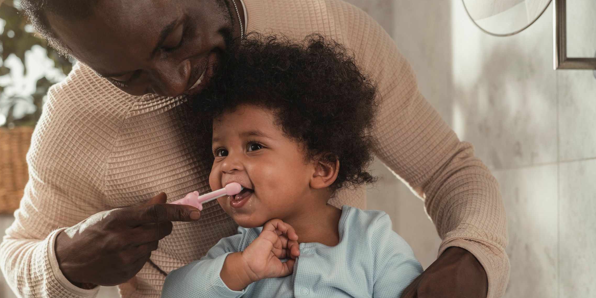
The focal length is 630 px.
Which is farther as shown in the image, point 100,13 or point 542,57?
point 542,57

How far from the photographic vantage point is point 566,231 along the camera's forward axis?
111 cm

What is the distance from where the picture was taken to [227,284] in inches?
33.9

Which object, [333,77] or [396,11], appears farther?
[396,11]

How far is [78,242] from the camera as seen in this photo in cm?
84

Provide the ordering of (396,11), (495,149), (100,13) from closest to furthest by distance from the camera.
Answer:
1. (100,13)
2. (495,149)
3. (396,11)

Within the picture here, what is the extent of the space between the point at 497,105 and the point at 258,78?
720 millimetres

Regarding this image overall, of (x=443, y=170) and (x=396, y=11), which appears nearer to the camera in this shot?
(x=443, y=170)

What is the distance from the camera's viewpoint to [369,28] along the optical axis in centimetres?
116

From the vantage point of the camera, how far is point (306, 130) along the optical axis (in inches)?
37.1

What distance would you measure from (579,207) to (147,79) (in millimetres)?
746

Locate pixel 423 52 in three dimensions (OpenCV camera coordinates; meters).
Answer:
(0.39, -0.30, 1.99)

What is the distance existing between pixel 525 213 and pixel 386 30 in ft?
4.17

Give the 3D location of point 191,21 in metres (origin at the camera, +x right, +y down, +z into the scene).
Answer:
(-0.14, -0.17, 0.84)

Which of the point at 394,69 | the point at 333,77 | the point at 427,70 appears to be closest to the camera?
the point at 333,77

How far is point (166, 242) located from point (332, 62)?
0.42 m

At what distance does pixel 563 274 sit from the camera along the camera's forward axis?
3.69ft

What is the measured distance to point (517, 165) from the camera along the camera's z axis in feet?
4.33

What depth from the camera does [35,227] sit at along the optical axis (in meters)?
1.05

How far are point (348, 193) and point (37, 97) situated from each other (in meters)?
1.34

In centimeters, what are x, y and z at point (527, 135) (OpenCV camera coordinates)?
(46, -3, 128)

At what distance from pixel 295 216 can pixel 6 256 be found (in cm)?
49

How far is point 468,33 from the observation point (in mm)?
1587
